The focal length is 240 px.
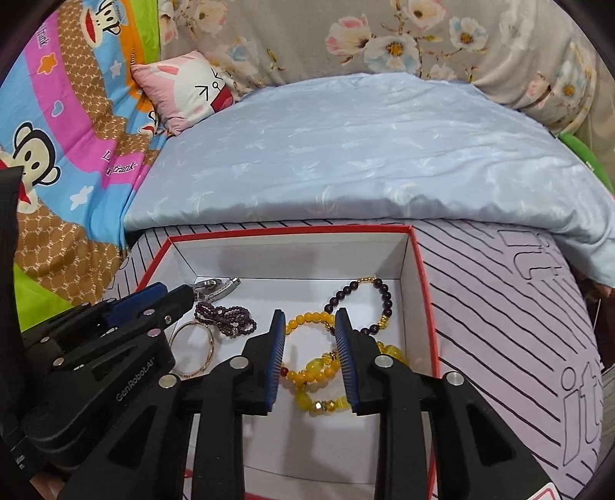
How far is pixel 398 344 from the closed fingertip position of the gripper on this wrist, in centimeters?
8.8

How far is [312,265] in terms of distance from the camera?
0.21 metres

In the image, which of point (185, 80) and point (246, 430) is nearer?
point (246, 430)

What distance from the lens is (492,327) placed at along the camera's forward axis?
15.8cm

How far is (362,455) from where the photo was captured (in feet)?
0.40

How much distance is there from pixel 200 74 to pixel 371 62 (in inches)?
25.75

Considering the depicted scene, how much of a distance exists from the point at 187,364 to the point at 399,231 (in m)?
0.22

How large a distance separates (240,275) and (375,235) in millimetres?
141

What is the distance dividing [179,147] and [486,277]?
2.249 feet

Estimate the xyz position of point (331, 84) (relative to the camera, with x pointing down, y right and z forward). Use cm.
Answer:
(-64.8, 8.3, 70.8)

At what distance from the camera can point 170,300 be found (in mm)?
130

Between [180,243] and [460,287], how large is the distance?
10.94 inches

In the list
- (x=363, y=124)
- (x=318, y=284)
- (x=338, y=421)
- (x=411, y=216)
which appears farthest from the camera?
(x=363, y=124)

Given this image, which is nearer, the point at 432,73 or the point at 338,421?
the point at 338,421

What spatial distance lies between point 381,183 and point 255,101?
2.367 ft

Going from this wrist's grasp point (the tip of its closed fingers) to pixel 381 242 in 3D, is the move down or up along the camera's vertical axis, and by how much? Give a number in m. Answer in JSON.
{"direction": "up", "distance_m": 0.049}

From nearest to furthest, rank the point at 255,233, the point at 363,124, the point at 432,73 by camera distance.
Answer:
the point at 255,233
the point at 363,124
the point at 432,73

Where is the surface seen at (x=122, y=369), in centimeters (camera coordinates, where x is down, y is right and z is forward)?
(3.9, -6.6, 5.8)

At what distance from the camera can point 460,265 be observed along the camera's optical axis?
20.7cm

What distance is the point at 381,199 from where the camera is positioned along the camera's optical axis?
0.25 meters

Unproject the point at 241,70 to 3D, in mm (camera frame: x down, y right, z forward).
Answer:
(-788, -283, 739)

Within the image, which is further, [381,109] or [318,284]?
[381,109]

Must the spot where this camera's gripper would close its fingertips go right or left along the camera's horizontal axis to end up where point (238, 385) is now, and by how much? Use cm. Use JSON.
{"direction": "left", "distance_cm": 2.4}

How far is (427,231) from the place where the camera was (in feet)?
0.80

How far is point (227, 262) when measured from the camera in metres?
0.23

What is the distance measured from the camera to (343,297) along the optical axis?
0.21 m

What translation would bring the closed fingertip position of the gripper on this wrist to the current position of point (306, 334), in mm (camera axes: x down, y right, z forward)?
(27, -3, 64)
